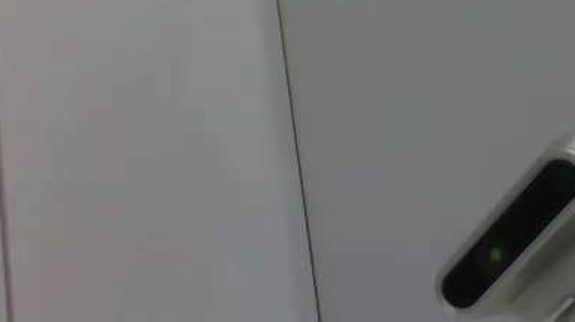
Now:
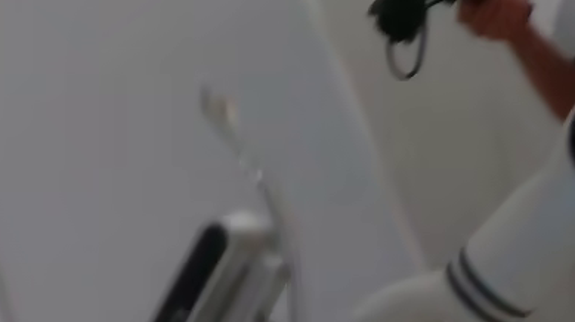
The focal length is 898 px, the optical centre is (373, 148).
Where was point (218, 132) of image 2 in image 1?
[538, 4]
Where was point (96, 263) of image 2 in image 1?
[389, 117]
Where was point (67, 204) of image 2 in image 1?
[372, 52]
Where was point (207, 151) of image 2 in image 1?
[523, 23]
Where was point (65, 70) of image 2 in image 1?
out of view
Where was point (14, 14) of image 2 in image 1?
out of view
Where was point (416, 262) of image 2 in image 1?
out of view
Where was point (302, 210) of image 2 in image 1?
out of view
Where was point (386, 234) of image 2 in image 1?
out of view
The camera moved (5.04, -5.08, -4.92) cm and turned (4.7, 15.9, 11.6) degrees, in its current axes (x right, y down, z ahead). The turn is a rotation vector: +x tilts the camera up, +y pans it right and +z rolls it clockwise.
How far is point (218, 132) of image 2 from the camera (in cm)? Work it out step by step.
Match in image 1: (538, 4)
Lens distortion: small
Corrected for the turn = (538, 4) rotated by (-4.7, -15.9, -11.6) degrees = (264, 75)
Shift in y = 75 - 132 = -57 px
Pixels from centre = 75 - 148 = -73 px
Depth = (focal length * move down - pixels from centre * move ahead) / shift = (898 * (-5.08) - (-73) * (-4.92)) / (-57) = (-4561.84 - 359.16) / (-57) = -4921 / (-57) = 86.3 cm
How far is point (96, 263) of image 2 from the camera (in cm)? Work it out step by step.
Match in image 1: (389, 117)
Lens distortion: small
Corrected for the turn = (389, 117) rotated by (-4.7, -15.9, -11.6) degrees = (137, 214)
Shift in y = 214 - 263 = -49 px
Pixels from centre = 214 - 148 = 66 px
Depth = (focal length * move down - pixels from centre * move ahead) / shift = (898 * (-5.08) - 66 * (-4.92)) / (-49) = (-4561.84 - (-324.72)) / (-49) = -4237.12 / (-49) = 86.5 cm
